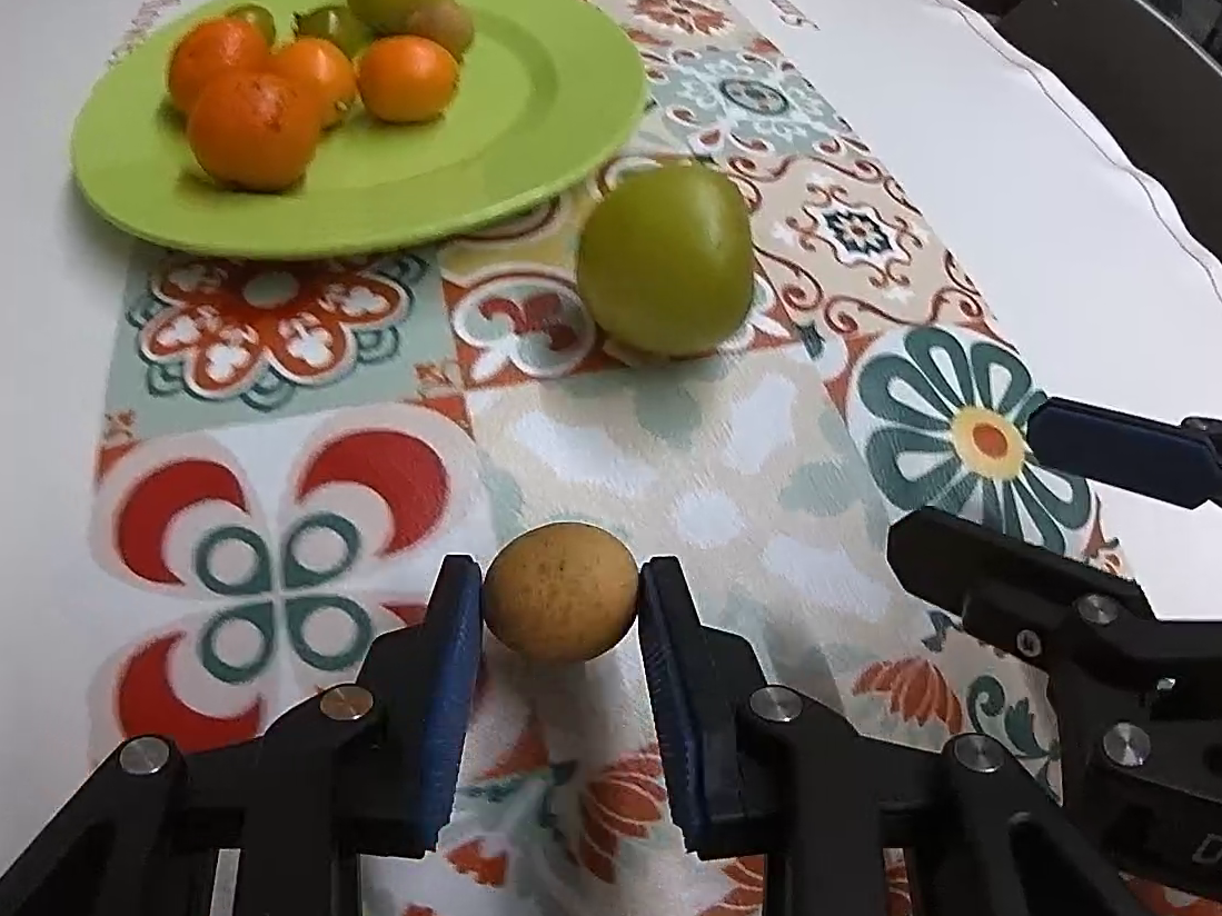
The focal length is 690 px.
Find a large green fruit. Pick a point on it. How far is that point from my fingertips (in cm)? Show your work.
Where the fingertips would meet: at (558, 581), depth ≈ 13.1 cm
Large green fruit: at (668, 241), depth ≈ 14.9 cm
Forward = object depth - fingertip depth = 14.9 - 13.1 = 1.8 cm
Right of the fingertips ≈ 2.5 cm
Down from the fingertips ≈ -7.1 cm
Straight-line distance = √(forward² + right² + down²) = √(1.8² + 2.5² + (-7.1)²) = 7.7 cm
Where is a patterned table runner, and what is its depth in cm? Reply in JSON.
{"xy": [310, 432], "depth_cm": 15.8}
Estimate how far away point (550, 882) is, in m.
0.108
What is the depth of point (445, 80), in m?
0.211
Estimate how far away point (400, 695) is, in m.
0.081
